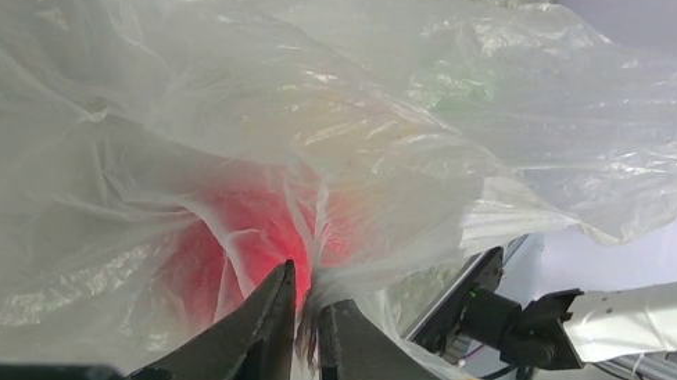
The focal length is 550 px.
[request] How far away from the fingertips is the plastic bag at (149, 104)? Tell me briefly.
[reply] Around 5.4 inches, I'd say.
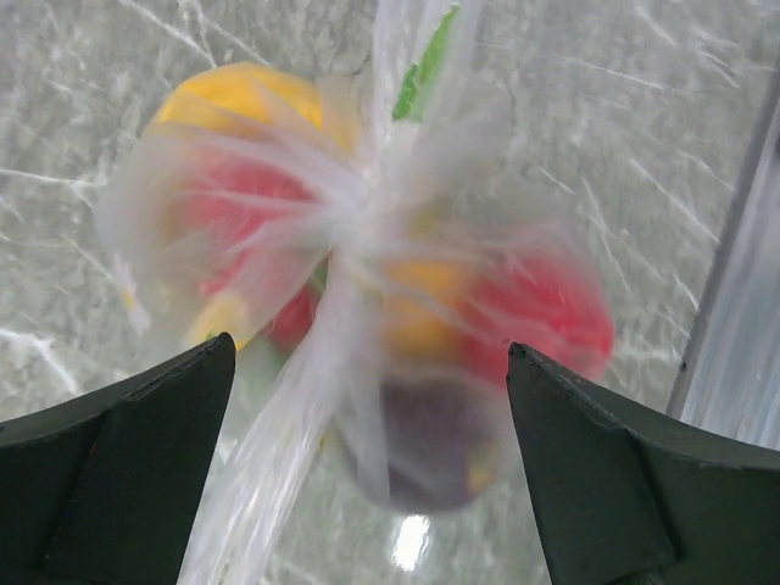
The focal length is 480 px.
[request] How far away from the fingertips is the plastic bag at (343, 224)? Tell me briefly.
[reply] Around 3.2 inches, I'd say.
